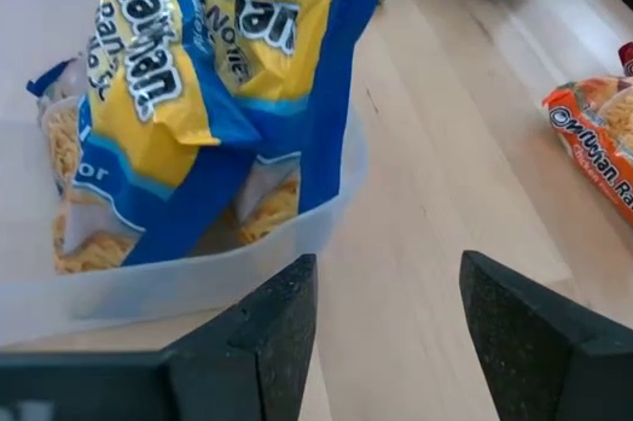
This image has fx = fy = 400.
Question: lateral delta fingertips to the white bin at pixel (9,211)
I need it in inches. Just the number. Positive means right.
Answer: -6.5

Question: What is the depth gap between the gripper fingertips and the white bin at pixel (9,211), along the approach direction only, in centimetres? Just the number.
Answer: 7.0

